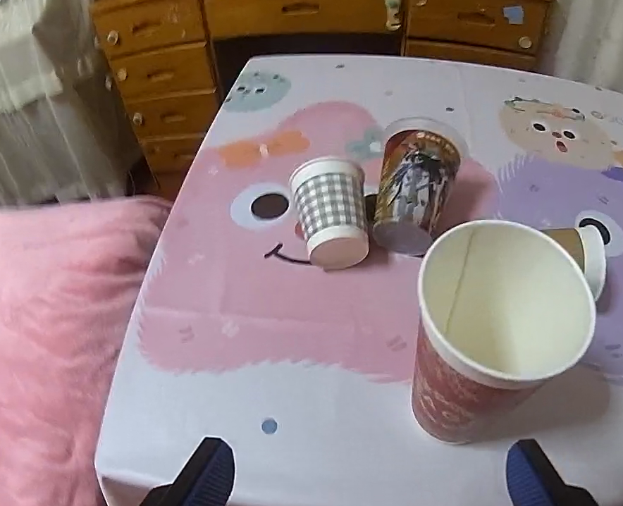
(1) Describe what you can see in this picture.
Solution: Several disposable cups are on a table covered with a cartoon-patterned cloth, with fluffy pink fabric on the left and wooden drawers behind.
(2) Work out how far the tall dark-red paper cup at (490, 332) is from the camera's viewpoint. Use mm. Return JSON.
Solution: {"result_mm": 248}
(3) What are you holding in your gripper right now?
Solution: Nothing
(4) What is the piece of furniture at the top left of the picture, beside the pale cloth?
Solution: A wooden unit with drawers
